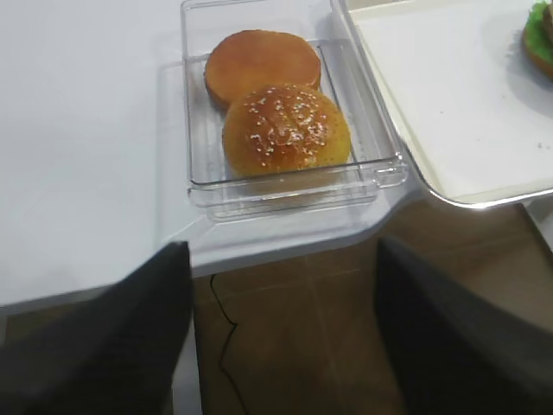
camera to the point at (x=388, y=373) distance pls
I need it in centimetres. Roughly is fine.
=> 99 cm
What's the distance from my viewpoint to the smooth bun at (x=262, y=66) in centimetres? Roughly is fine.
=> 35 cm
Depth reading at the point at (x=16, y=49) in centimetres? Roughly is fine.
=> 40 cm
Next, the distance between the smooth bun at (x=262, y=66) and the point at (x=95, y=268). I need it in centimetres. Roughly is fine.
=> 20 cm
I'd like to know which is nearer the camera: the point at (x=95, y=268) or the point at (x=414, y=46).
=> the point at (x=95, y=268)
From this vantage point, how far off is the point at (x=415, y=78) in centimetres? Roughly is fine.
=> 36 cm
